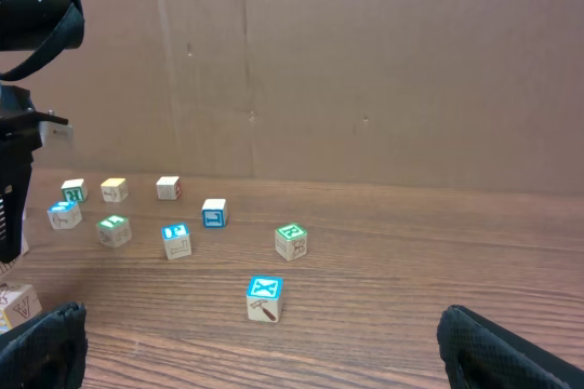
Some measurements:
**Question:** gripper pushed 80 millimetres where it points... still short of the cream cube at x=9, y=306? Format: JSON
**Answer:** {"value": true}

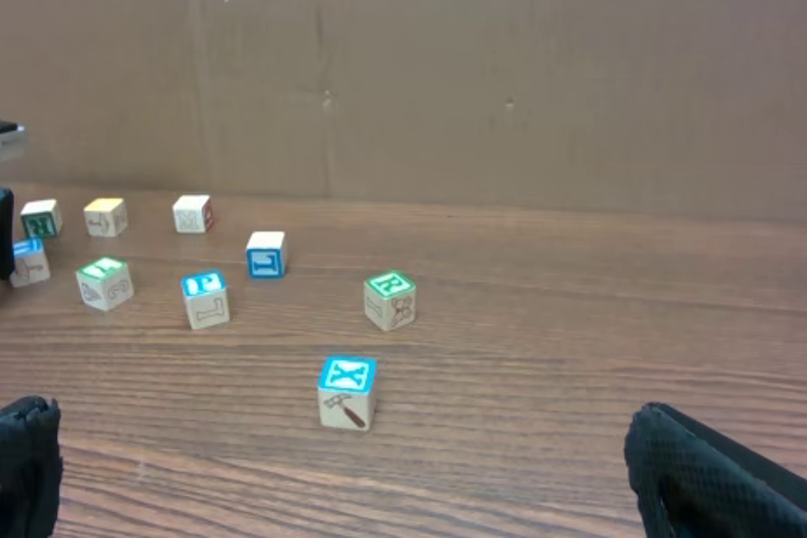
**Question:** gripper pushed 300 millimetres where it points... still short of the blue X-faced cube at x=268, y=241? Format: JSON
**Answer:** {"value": true}

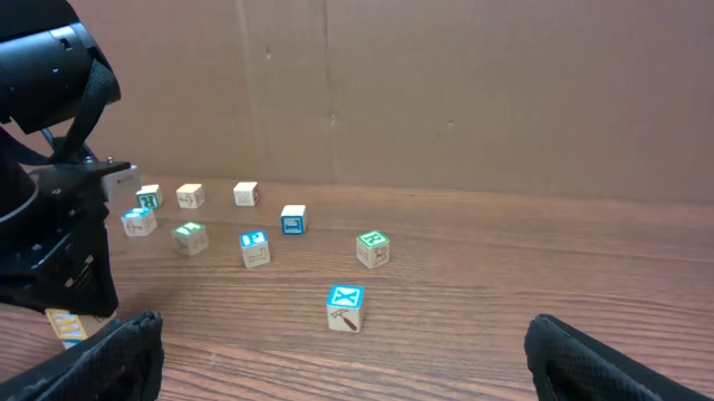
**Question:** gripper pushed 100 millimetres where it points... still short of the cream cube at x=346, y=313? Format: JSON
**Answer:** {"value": true}

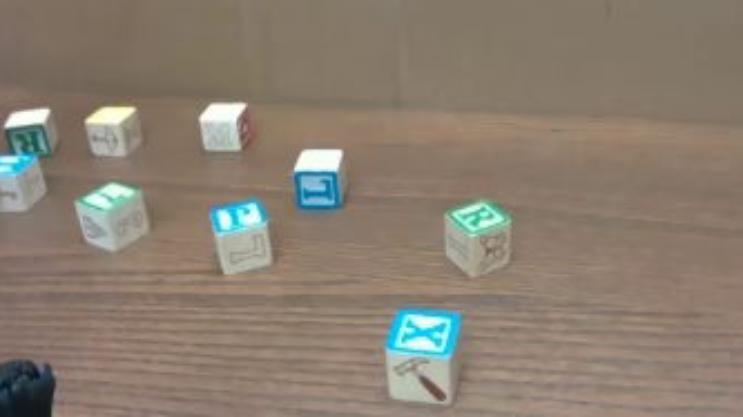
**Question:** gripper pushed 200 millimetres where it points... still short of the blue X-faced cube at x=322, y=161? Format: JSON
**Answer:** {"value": true}

